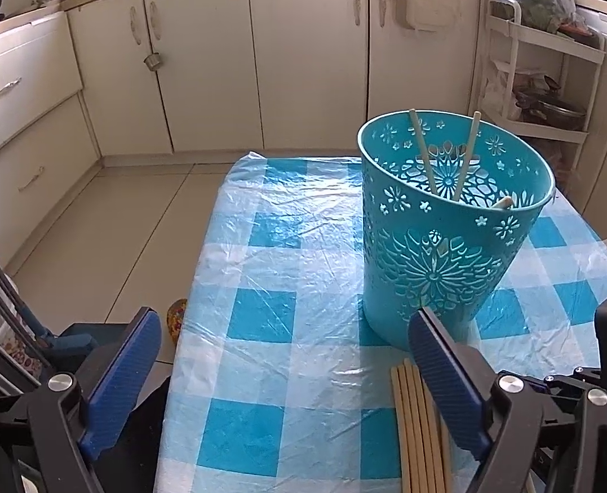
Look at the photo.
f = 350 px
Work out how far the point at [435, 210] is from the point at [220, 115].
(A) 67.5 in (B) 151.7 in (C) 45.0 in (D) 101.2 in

C

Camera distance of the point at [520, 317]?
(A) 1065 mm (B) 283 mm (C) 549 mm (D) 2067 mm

B

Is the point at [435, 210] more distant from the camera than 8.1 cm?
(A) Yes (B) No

A

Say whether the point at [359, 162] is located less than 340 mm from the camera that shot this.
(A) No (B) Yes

A

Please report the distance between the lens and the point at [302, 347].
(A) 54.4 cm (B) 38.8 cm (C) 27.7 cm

C

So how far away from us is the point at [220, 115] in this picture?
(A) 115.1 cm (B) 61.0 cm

A

